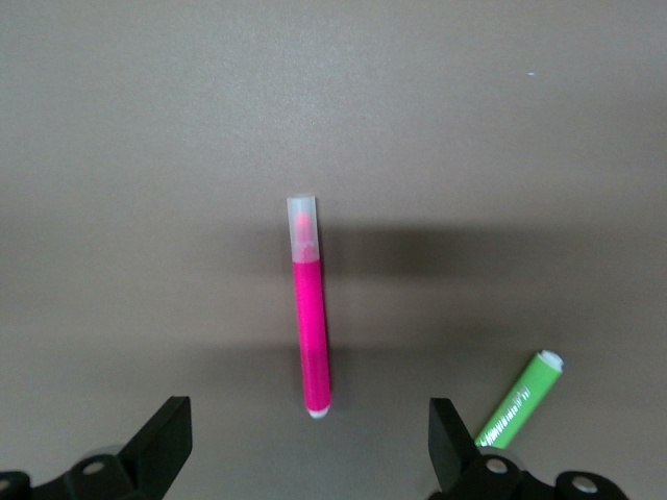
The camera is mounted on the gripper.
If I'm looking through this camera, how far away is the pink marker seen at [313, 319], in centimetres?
about 22.9 centimetres
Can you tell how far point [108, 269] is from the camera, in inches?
about 9.3 inches
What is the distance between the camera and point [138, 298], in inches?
about 9.5 inches
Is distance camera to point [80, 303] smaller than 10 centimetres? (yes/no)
no
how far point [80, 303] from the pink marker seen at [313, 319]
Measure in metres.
about 0.142 metres
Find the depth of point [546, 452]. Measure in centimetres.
about 25.1 centimetres
